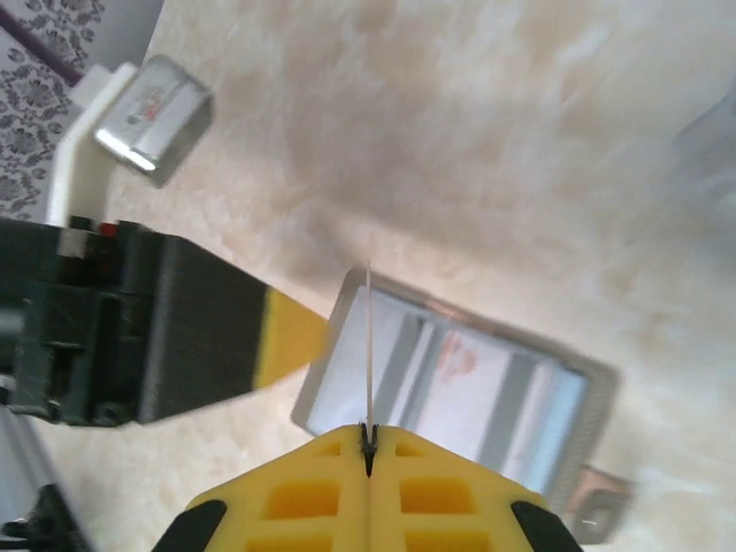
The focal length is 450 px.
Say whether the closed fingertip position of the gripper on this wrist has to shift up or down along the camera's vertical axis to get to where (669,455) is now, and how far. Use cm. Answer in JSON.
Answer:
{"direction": "down", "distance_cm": 3.4}

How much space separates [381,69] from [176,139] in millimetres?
179

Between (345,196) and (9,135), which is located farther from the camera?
(9,135)

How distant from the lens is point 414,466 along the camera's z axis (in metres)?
0.07

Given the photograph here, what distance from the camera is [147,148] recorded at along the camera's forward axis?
0.17 m

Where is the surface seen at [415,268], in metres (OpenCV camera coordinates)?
(0.027, -0.007, 0.263)

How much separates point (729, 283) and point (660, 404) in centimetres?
5.5

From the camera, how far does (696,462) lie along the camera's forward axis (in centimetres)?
17.3

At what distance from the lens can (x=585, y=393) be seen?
19.3 cm

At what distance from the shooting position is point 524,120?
0.24 m

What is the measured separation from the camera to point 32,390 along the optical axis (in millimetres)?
135

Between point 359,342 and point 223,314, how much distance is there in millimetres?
131

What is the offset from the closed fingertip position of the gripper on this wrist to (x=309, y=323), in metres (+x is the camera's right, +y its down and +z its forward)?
(-0.022, -0.020, 0.074)

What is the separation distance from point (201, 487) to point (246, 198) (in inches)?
8.89

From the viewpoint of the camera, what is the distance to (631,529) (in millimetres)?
181

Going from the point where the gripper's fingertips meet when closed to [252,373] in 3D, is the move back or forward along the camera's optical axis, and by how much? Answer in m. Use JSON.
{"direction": "forward", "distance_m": 0.055}

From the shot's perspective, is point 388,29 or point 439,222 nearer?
point 439,222

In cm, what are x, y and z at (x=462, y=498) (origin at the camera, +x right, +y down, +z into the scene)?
(1.4, 3.3, 6.9)

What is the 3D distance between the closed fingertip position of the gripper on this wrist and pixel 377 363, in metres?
0.16

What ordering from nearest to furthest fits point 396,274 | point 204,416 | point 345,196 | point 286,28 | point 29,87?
point 396,274, point 345,196, point 204,416, point 286,28, point 29,87

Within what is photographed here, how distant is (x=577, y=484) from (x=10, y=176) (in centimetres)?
65.7

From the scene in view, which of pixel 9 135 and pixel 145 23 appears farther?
pixel 145 23

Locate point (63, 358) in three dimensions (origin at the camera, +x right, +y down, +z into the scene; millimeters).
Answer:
(-95, 24, 140)

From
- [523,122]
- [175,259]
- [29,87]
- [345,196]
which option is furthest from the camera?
[29,87]

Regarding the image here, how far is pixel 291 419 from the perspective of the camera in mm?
297

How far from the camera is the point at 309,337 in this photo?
168 mm

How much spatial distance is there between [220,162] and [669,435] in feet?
1.22
